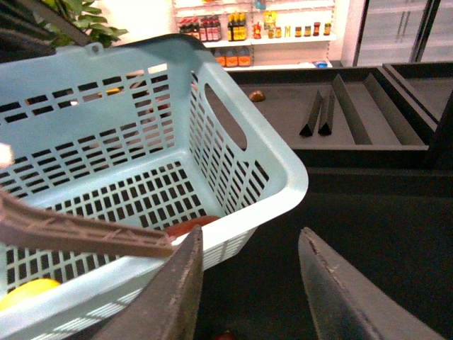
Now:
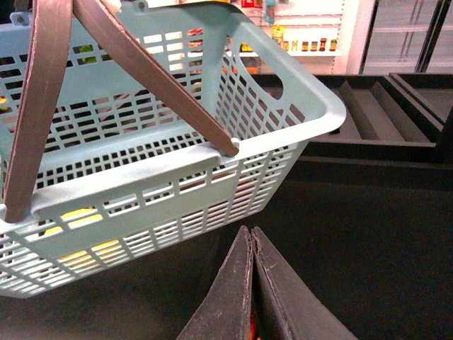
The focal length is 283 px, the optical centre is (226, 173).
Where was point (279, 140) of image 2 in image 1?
[230, 233]
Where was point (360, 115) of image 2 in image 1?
[352, 113]
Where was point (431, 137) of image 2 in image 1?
[424, 136]
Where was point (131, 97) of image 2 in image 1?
[96, 140]
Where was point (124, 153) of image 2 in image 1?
[96, 195]
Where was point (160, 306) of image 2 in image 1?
out of view
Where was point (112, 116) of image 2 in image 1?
[80, 159]
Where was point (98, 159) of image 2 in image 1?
[69, 204]
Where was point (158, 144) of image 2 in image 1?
[131, 183]
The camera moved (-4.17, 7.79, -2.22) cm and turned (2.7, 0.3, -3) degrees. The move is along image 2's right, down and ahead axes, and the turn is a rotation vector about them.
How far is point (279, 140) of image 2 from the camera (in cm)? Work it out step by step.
Same point in image 1: (230, 233)
Lens distortion: small
With the camera's turn undone = (230, 233) rotated by (-2.7, -0.3, 3) degrees = (225, 247)
Shift in y = 247 - 140 = 107 px
Pixels from centre = 247 - 173 = 74 px
Depth = (focal length · move down - pixels from centre · move ahead) / shift = (283 · 7.79 - 74 · (-2.22)) / 107 = (2204.57 - (-164.28)) / 107 = 2368.85 / 107 = 22.1 cm
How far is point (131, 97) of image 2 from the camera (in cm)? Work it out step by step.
Same point in image 1: (96, 140)
Lens distortion: small
With the camera's turn undone = (96, 140) rotated by (-2.7, -0.3, 3) degrees = (96, 147)
Shift in y = 147 - 97 = 50 px
Pixels from centre = 147 - 173 = -26 px
Depth = (focal length · move down - pixels from centre · move ahead) / shift = (283 · 7.79 - (-26) · (-2.22)) / 50 = (2204.57 - 57.72) / 50 = 2146.85 / 50 = 42.9 cm
